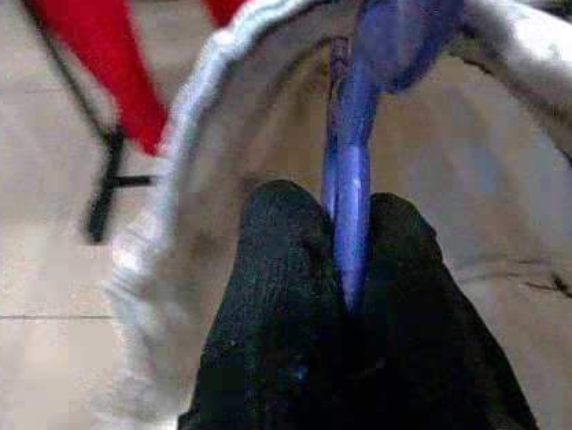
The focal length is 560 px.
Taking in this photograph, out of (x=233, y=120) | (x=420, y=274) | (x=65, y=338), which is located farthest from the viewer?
(x=65, y=338)

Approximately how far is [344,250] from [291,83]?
4.5cm

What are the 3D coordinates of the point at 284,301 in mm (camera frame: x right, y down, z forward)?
(0, 10, 64)

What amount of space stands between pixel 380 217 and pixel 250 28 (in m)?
0.041

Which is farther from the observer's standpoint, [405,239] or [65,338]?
[65,338]

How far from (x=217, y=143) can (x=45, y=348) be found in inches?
34.06

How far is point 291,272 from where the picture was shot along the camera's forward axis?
6.7 centimetres

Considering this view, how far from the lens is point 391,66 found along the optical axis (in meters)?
0.072

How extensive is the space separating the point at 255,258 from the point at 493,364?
30mm

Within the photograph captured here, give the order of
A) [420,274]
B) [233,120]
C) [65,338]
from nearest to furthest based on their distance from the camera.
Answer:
[420,274]
[233,120]
[65,338]

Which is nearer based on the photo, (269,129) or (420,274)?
(420,274)

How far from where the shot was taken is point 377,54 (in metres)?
0.073

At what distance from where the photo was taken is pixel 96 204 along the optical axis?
958 mm

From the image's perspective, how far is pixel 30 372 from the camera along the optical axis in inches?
33.76

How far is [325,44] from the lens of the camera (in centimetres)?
9.7

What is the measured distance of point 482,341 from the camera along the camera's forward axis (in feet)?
0.211

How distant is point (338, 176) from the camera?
0.083 meters

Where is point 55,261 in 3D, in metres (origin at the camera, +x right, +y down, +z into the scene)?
(-0.386, 0.077, 0.945)

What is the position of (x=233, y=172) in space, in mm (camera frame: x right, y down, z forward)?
(-11, -9, 120)

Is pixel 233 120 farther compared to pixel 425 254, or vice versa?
pixel 233 120

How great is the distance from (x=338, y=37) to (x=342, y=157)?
25 mm

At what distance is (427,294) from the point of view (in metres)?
0.067
